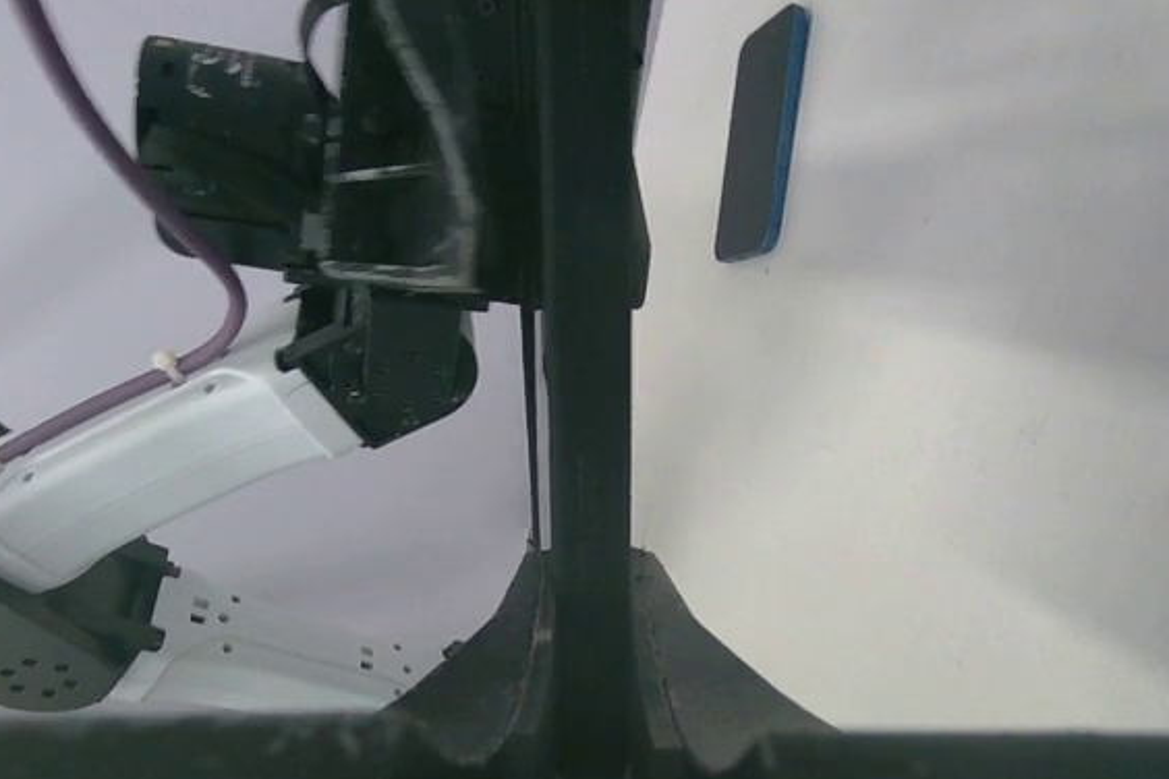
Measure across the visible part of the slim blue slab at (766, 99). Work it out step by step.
True span ~ 14.7 cm
Opposite edges: (746, 258), (777, 14)
Apparent span = sqrt((777 - 746)**2 + (258 - 14)**2) = 246 px
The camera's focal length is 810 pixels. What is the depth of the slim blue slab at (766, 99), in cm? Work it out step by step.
Depth = focal length * true span / apparent span = 810 * 14.7 / 246 = 48.4 cm
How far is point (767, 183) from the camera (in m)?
0.476
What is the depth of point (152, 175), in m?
0.258
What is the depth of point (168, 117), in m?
0.244
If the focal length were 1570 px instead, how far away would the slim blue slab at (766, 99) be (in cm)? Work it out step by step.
Depth = focal length * true span / apparent span = 1570 * 14.7 / 246 = 93.8 cm
